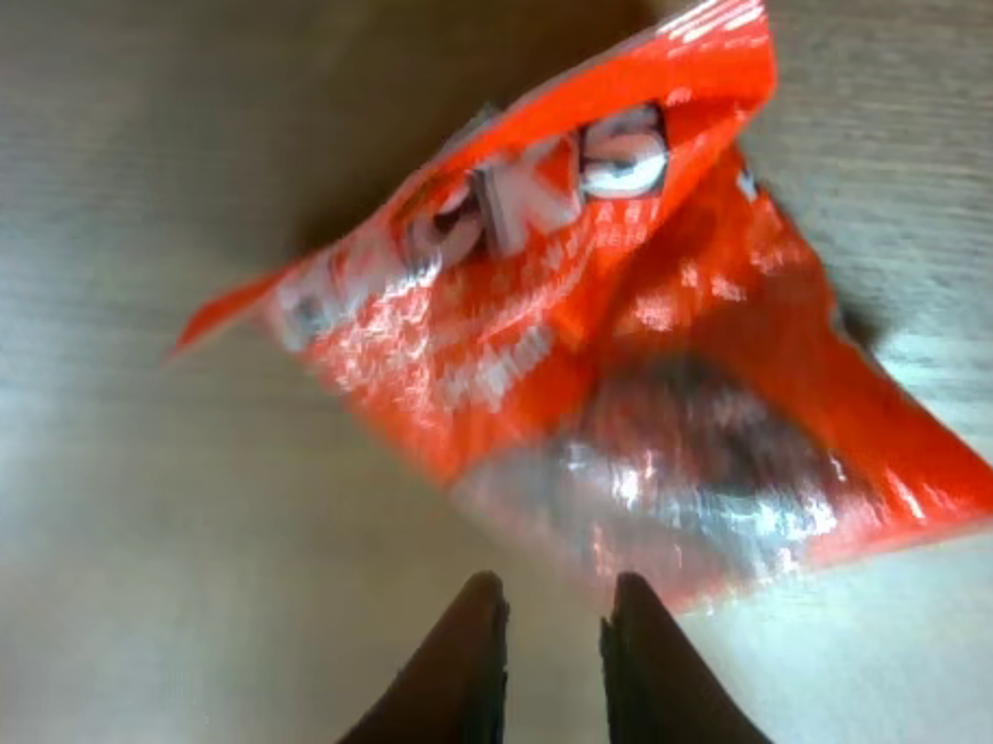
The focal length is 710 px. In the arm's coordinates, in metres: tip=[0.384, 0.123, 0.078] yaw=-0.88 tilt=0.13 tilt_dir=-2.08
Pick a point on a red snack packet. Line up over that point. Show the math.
Red snack packet: pixel (567, 318)
Where the gripper would land: (542, 379)
Error right in the image ≈ 0.005 m
Error up in the image ≈ 0.012 m
Image right, in the arm's axes = (cos(yaw), sin(yaw)) = (cos(-0.88), sin(-0.88)) = (0.637, -0.771)
Image up, in the arm's axes = (-sin(yaw), cos(yaw)) = (0.771, 0.637)
Move = error right × image right + error up × image up = 0.005 × (0.637, -0.771) + 0.012 × (0.771, 0.637) = (0.012, 0.004) m
Target = tip + move = (0.384, 0.123) + (0.012, 0.004) = (0.396, 0.127) m
Length of the move = √(0.012² + 0.004²) = 0.013 m
Already lined up (within 0.02 m)? 0.013 < 0.02, so yes
